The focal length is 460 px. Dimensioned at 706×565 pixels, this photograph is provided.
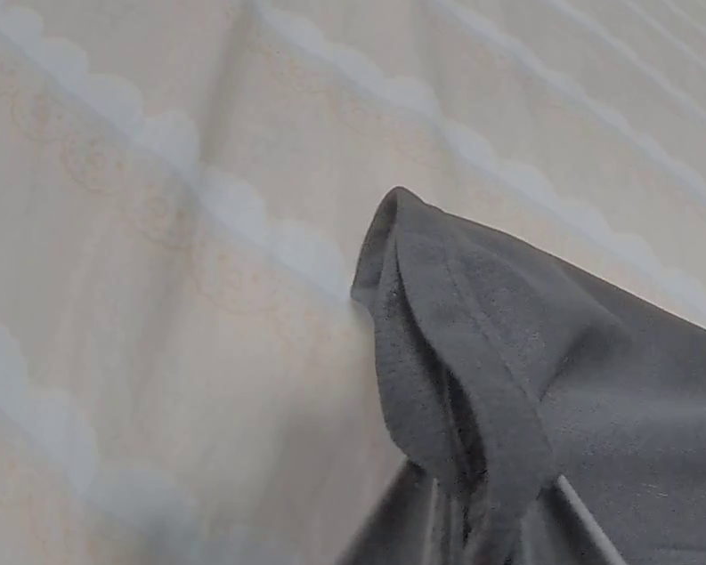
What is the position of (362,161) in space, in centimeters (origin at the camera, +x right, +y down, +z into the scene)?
(0.2, -4.1, 15.5)

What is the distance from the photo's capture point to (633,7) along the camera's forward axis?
26.6cm

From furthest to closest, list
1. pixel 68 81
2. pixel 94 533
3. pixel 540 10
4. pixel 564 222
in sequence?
pixel 540 10 → pixel 564 222 → pixel 68 81 → pixel 94 533

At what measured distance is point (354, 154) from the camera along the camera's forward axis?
0.511 feet

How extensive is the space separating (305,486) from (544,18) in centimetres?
25.8

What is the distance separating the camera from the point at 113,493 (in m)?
0.102

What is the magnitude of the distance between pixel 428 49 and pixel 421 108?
0.125 ft

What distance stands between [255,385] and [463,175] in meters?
0.101

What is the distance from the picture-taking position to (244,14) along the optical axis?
0.165 m

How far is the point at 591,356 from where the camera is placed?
0.135 m

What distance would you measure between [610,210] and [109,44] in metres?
0.206

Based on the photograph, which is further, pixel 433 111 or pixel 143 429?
pixel 433 111

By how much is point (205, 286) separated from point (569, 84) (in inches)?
7.63

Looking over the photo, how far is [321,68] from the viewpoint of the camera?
16.6cm

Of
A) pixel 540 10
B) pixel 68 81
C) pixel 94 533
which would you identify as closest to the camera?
pixel 94 533

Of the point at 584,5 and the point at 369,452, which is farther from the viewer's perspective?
the point at 584,5

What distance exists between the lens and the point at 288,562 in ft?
0.341

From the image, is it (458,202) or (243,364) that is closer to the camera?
(243,364)

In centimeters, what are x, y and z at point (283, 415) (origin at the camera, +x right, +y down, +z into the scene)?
(-1.8, 3.3, 11.8)

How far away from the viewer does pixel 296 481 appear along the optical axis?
0.368 feet

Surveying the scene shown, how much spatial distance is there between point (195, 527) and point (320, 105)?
0.133 meters

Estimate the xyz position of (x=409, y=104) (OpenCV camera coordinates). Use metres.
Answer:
(0.020, -0.068, 0.169)

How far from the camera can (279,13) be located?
0.561 feet
